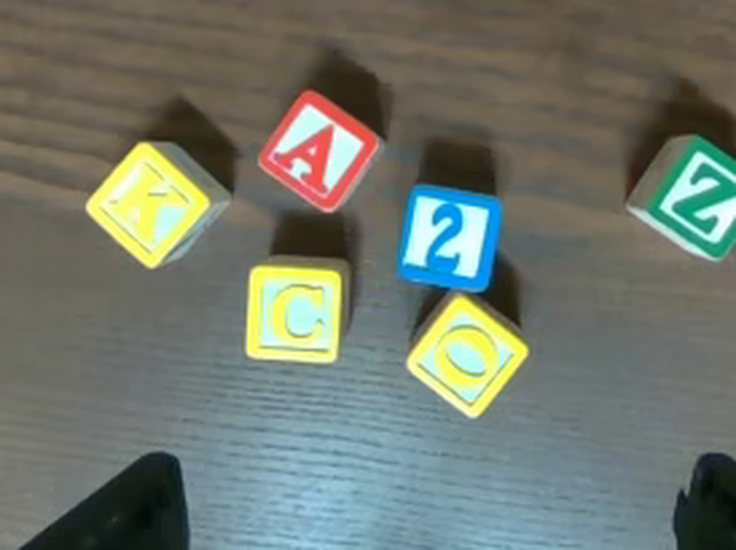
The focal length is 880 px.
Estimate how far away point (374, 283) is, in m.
0.31
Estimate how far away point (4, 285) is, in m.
0.31
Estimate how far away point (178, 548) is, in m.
0.09
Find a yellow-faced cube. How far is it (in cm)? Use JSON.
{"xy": [468, 352], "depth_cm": 27.9}
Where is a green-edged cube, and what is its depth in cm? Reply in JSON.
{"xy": [697, 197], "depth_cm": 27.6}
